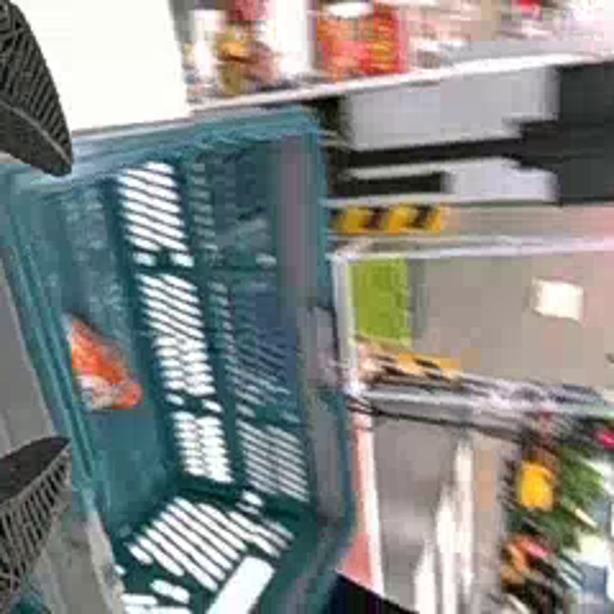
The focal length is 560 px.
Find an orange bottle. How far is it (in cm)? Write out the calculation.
Position in the image: (101, 369)
Opposite edges: (74, 317), (120, 409)
Size in pixels = sqrt((120 - 74)^2 + (409 - 317)^2) = 103 px
Actual size: about 10.5 cm
Distance from the camera = focal length * actual size / size in pixels = 560 * 10.5 / 103 = 57.1 cm
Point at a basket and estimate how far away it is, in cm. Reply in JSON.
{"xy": [308, 318], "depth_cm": 52.3}
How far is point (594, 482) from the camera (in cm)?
526.7
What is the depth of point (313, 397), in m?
0.553
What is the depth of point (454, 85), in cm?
195.0
